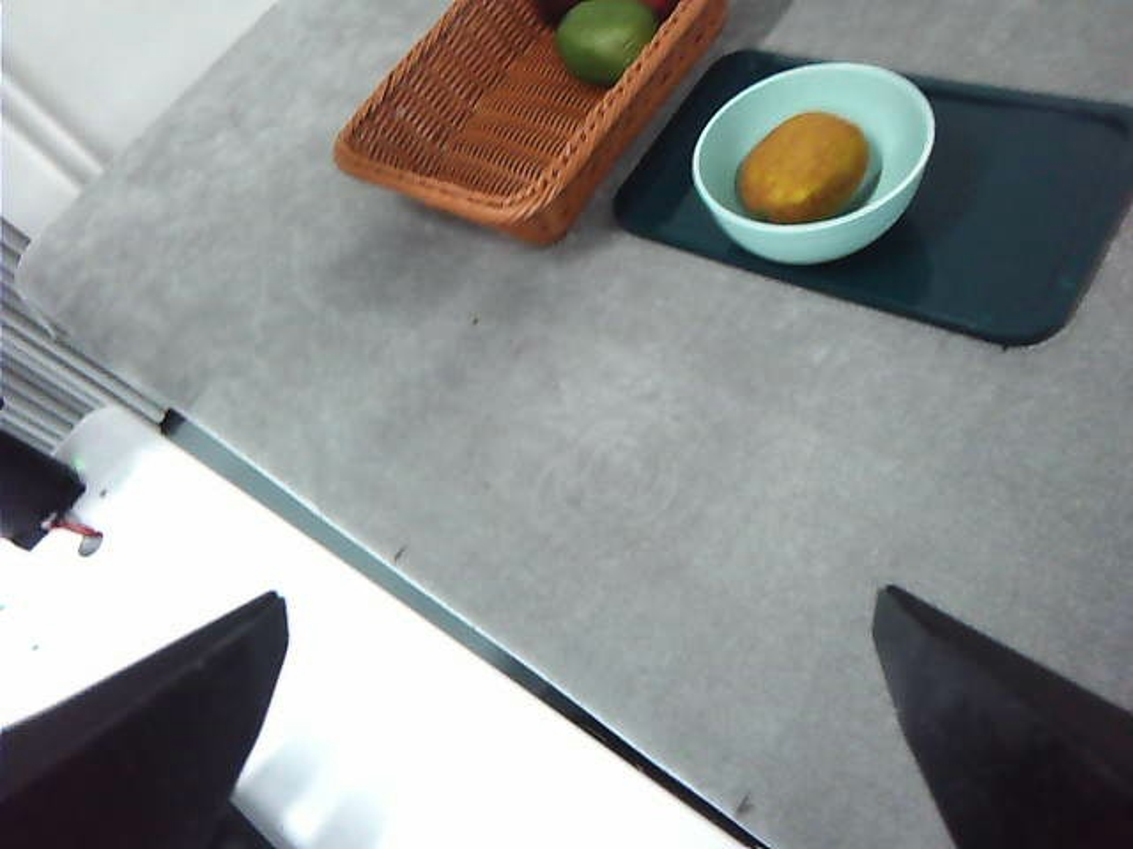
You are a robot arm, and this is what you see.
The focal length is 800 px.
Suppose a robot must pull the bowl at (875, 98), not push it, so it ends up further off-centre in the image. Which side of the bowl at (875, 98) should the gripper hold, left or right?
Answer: right
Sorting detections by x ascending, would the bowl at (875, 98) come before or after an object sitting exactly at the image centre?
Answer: after
